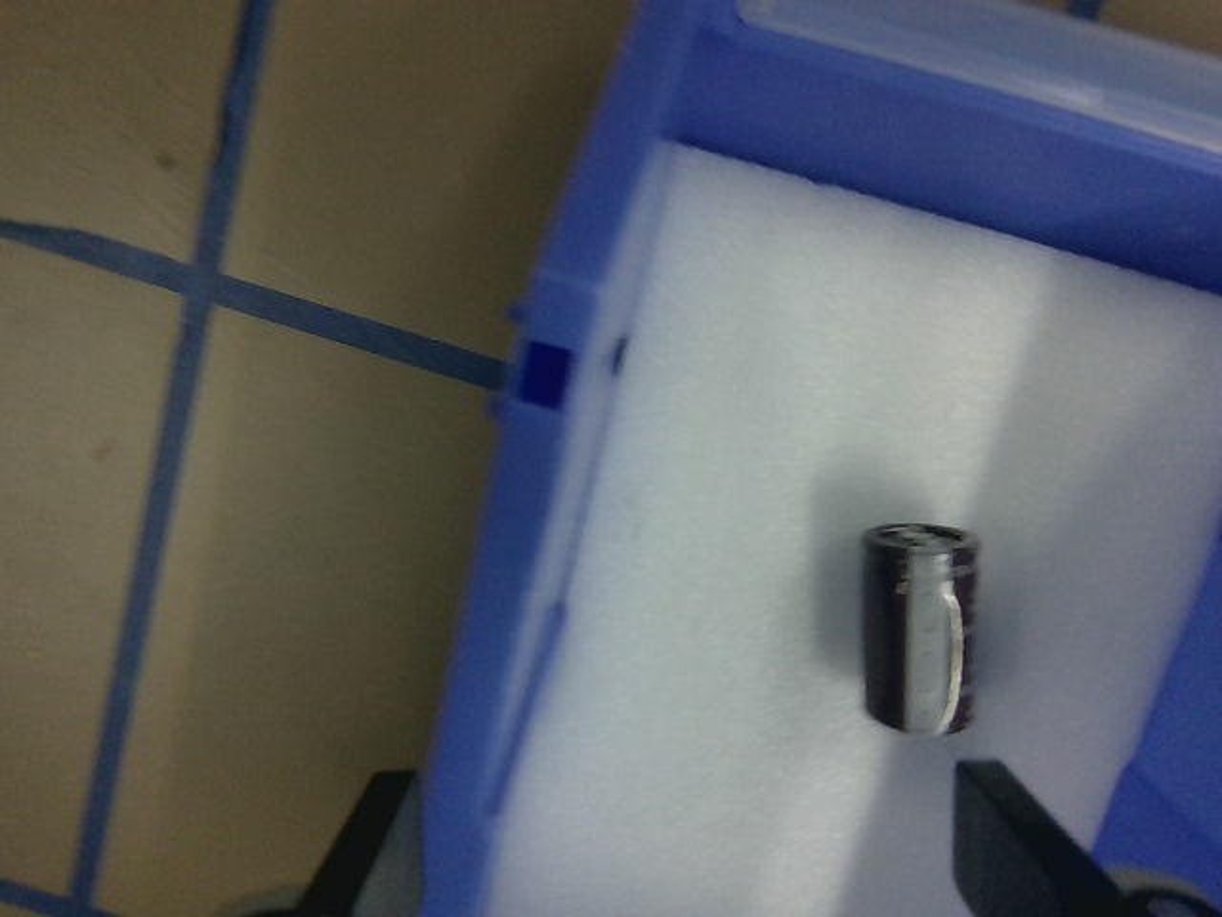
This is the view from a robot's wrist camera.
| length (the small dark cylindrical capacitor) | 6 centimeters |
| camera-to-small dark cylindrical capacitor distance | 25 centimeters |
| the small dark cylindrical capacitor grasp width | 3 centimeters |
